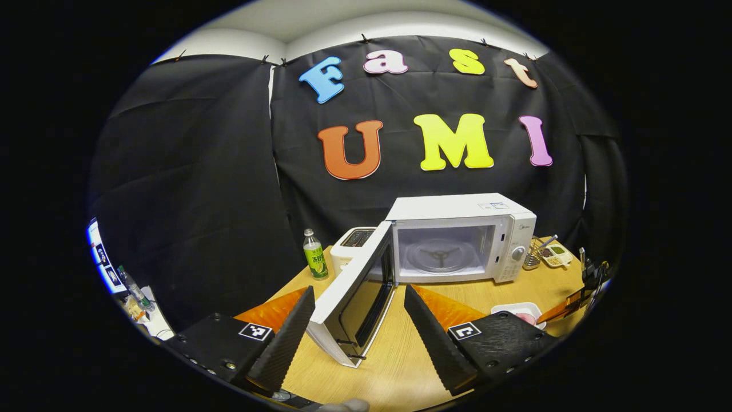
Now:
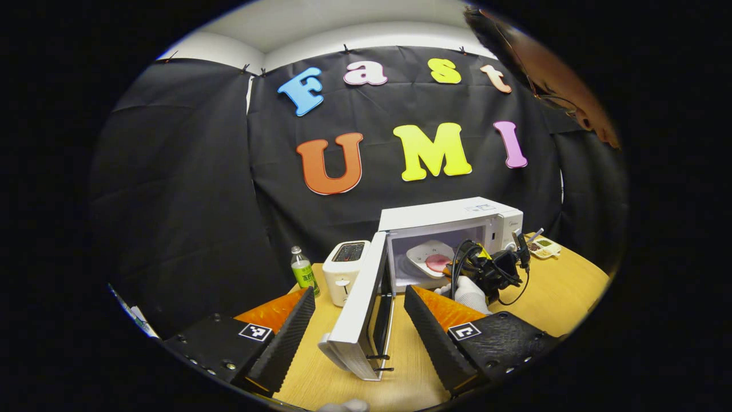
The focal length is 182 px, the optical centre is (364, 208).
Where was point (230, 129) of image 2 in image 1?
[253, 117]
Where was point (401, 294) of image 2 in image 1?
[403, 287]
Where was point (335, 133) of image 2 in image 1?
[355, 120]
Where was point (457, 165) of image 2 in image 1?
[478, 157]
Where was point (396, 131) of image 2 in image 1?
[416, 120]
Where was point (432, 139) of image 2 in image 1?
[454, 130]
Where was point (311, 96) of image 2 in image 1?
[332, 84]
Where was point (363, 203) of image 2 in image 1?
[381, 190]
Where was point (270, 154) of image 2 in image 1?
[293, 140]
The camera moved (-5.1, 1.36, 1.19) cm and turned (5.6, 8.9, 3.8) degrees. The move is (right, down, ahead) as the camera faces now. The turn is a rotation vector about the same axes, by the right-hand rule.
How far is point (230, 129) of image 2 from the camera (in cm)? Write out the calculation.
Match in image 1: (253, 117)
Lens distortion: too large to triangulate
Depth by eye ≈ 60.7 cm
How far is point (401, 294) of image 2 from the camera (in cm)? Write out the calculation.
Match in image 1: (403, 287)
Lens distortion: too large to triangulate
Depth by eye ≈ 47.2 cm
